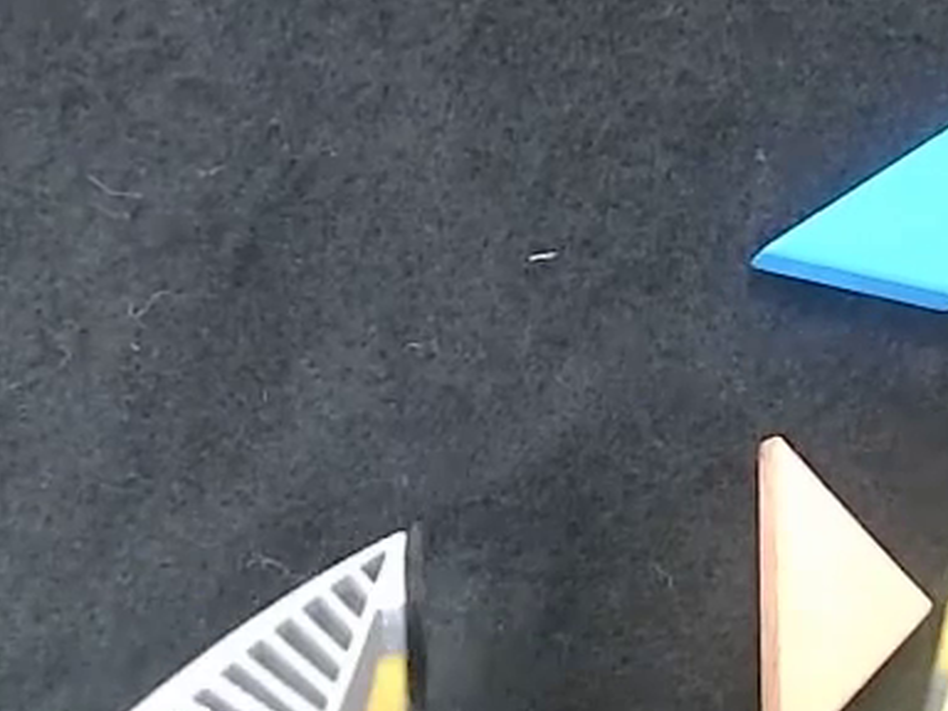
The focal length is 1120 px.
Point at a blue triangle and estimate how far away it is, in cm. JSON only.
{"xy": [902, 220], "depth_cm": 17.6}
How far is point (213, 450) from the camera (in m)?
0.164
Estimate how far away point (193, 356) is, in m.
0.166
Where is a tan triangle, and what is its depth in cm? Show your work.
Position in the image: (823, 598)
Opposite edges: (759, 604), (931, 604)
Apparent size = 931 - 759 = 172 px
Physical size ≈ 2.5 cm
Distance from the camera = focal length * physical size / apparent size = 1120 * 2.5 / 172 = 16.3 cm
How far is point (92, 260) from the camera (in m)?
0.167
